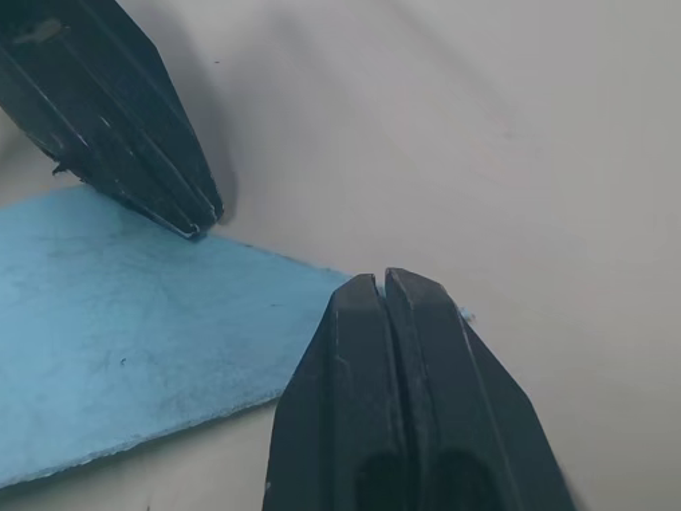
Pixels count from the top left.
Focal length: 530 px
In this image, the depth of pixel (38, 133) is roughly 4.0 in.
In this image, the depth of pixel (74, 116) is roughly 3.9 in.
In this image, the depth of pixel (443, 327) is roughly 2.9 in.
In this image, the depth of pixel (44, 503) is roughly 3.5 in.
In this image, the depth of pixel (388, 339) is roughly 2.8 in.
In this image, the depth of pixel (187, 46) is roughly 5.9 in.
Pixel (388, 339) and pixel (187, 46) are 4.7 in apart.
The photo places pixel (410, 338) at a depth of 2.8 in.
